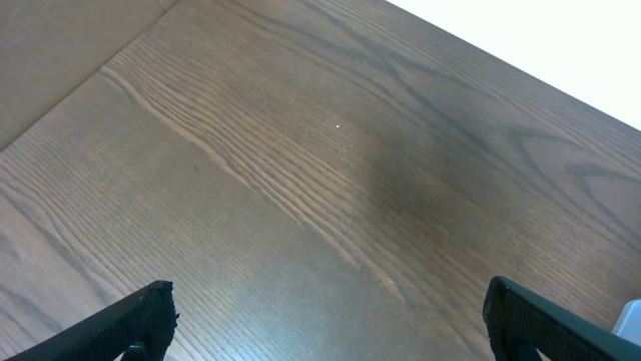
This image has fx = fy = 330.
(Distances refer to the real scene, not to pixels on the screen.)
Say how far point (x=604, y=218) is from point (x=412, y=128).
24.6 centimeters
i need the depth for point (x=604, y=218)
37.8 centimeters
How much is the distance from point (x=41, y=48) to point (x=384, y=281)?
59.0 centimeters
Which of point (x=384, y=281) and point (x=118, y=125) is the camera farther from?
point (x=118, y=125)
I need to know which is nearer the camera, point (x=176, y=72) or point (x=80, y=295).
point (x=80, y=295)
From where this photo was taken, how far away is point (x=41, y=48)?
48.1 centimeters
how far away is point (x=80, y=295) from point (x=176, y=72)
30.6 centimeters
